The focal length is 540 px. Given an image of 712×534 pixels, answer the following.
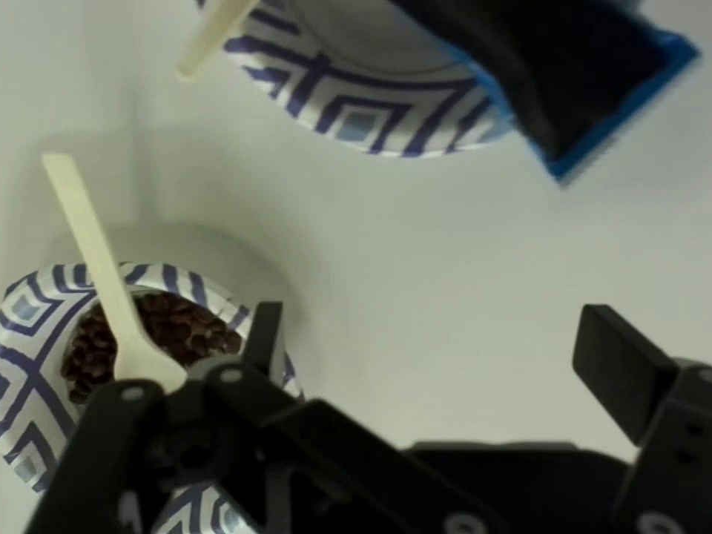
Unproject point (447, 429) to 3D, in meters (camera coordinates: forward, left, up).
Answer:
(0.272, -0.045, -0.081)

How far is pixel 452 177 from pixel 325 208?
0.05m

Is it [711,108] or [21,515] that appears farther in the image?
[21,515]

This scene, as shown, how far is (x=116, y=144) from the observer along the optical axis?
0.22 meters

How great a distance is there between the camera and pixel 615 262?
0.23 m

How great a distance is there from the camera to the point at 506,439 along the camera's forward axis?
0.27 meters

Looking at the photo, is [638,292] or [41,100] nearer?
[41,100]

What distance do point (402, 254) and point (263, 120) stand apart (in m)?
0.08

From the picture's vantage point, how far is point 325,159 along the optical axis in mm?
223

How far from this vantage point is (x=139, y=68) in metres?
0.21

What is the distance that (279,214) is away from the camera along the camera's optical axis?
0.23 metres

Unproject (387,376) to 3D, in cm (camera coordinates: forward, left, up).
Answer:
(26.2, -1.5, -5.2)

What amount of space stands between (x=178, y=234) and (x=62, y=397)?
0.11 metres

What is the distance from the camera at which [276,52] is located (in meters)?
0.18

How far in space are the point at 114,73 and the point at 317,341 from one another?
0.14 metres

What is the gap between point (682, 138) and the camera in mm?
215

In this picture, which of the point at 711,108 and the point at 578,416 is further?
the point at 578,416
